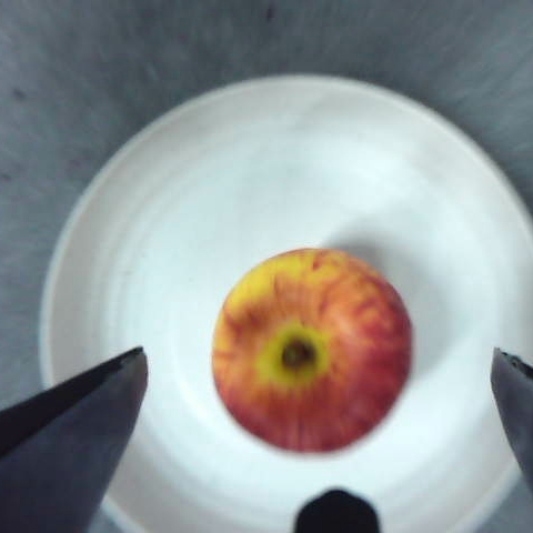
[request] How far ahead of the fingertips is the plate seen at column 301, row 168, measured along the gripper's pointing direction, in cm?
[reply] 10.7 cm.
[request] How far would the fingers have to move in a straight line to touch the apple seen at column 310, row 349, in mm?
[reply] 21 mm.
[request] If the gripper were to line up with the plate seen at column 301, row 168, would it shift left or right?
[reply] Left.
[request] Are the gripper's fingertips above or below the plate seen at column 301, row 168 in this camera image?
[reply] Below.
